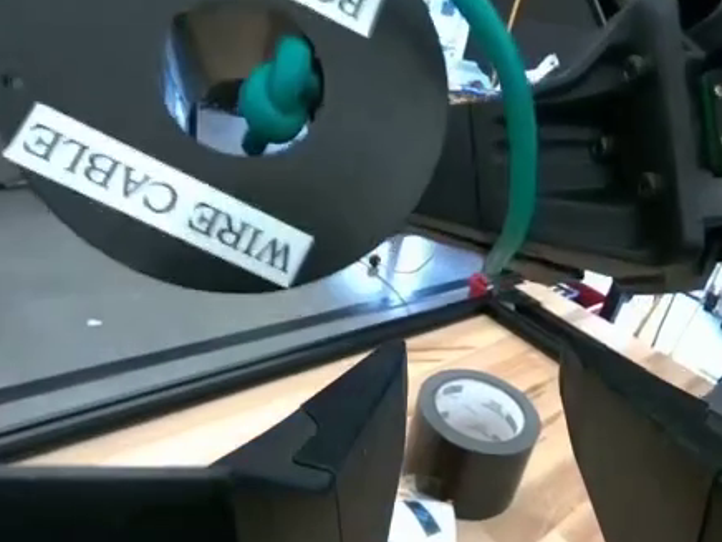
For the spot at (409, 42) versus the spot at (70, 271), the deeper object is the spot at (70, 271).
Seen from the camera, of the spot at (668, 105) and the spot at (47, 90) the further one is the spot at (668, 105).
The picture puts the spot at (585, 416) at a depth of 8.6 cm.
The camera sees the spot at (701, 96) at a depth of 10.5 cm.
